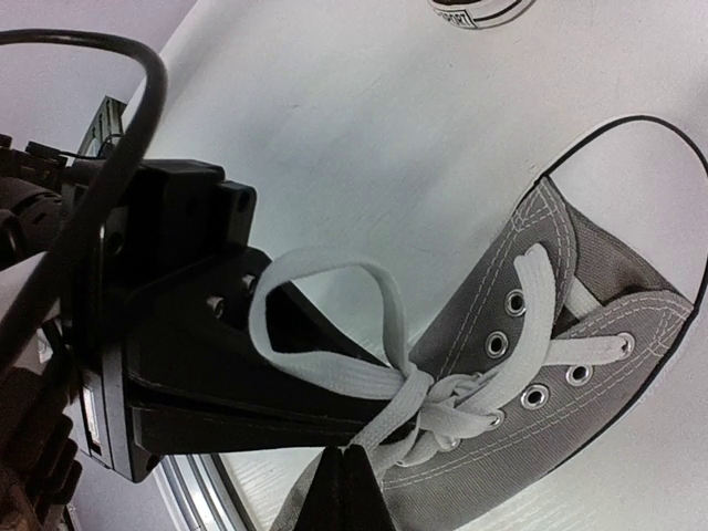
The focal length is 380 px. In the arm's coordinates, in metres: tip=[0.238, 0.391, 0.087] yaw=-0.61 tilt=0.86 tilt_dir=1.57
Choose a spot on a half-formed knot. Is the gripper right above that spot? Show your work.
Half-formed knot: pixel (426, 407)
Spot straight below the gripper: (456, 406)
Offset right in the picture ≈ 0.009 m (measured in the arm's xy plane; from this camera angle, the point appears left of the landing spot)
Offset up in the picture ≈ 0.010 m
Picture right, in the arm's axes = (cos(yaw), sin(yaw)) = (cos(-0.61), sin(-0.61)) = (0.820, -0.573)
Picture up, in the arm's axes = (-sin(yaw), cos(yaw)) = (0.573, 0.820)
Move = offset right * picture right + offset up * picture up = 0.009 * (0.820, -0.573) + 0.010 * (0.573, 0.820) = (0.013, 0.003) m
New position = tip + move = (0.238, 0.391) + (0.013, 0.003) = (0.251, 0.394) m
Distance to move = sqrt(0.013^2 + 0.003^2) = 0.013 m
Lined up (within 0.02 m)? 0.013 < 0.02, so yes
